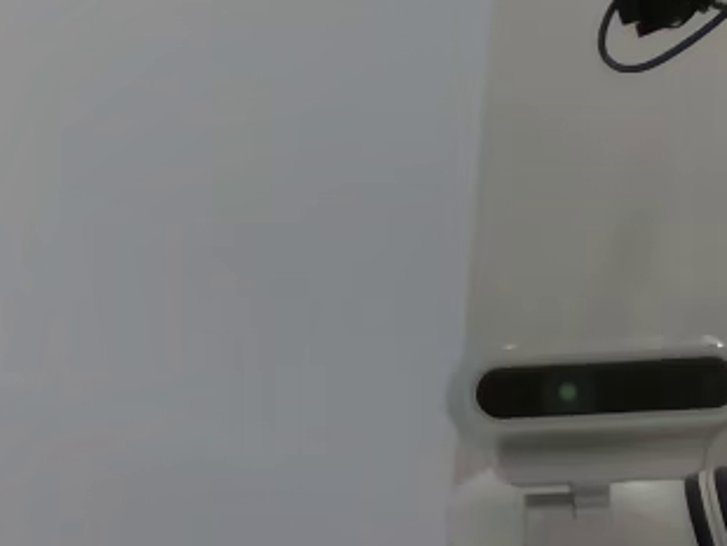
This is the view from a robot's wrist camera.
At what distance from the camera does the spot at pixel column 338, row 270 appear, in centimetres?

Approximately 88.8 cm

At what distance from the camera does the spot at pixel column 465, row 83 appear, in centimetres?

Approximately 90.1 cm

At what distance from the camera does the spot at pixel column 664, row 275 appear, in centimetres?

Approximately 179.0 cm

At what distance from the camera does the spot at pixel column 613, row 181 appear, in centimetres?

Approximately 181.3 cm

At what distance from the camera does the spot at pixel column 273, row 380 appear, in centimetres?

Approximately 88.1 cm

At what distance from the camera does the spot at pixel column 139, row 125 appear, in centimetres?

Approximately 88.9 cm

